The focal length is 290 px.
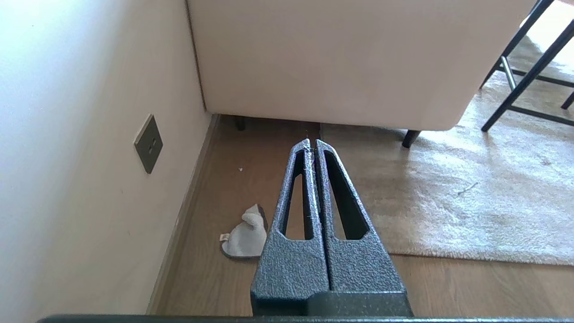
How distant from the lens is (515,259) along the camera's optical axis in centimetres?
85.6

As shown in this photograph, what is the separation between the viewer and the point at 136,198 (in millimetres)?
535

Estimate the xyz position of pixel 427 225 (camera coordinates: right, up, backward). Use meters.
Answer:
(0.442, -0.184, -0.910)

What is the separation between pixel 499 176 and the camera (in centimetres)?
107.1

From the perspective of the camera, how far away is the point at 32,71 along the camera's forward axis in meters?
0.29

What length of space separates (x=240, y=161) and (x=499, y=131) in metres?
1.11

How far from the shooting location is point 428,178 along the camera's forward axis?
1039 mm

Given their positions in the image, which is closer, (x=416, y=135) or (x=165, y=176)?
(x=165, y=176)

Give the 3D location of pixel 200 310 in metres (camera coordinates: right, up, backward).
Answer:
(-0.207, -0.348, -0.708)

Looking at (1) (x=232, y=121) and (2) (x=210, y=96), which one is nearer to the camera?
(2) (x=210, y=96)

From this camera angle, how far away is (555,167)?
3.694 ft

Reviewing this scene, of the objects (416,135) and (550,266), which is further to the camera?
(416,135)

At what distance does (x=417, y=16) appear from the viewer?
71.9 cm

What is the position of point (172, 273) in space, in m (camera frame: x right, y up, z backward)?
(-0.284, -0.268, -0.734)

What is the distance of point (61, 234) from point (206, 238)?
50.6cm

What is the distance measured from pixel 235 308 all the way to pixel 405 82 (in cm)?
77.9

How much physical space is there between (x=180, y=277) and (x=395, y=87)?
804 mm

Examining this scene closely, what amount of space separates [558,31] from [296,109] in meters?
2.27

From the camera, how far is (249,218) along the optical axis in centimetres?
80.1

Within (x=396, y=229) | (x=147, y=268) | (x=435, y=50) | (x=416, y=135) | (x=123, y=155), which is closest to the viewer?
(x=123, y=155)

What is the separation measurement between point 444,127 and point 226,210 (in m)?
0.77

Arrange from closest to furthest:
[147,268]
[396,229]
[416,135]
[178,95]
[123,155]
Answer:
[123,155] < [147,268] < [178,95] < [396,229] < [416,135]

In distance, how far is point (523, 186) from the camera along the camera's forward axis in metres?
1.05
